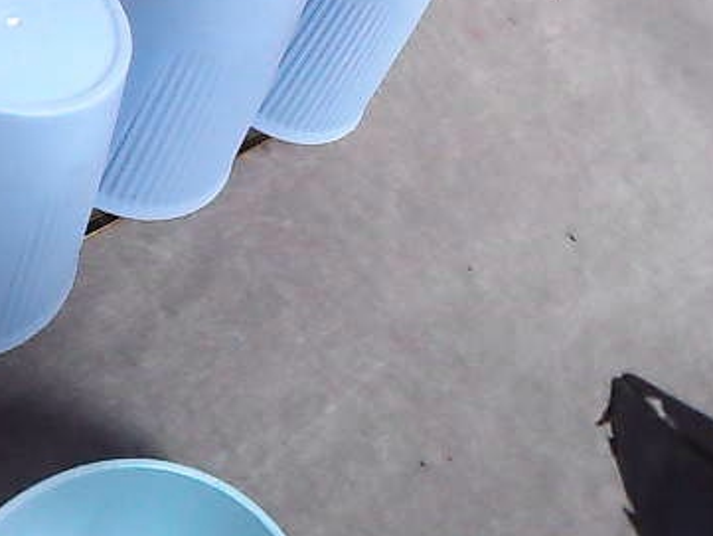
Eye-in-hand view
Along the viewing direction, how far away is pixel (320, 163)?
43 centimetres
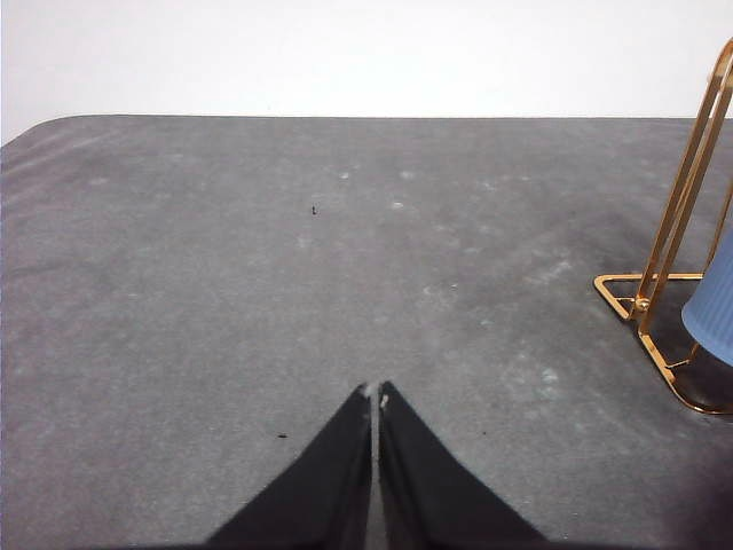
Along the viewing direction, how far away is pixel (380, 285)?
37 centimetres
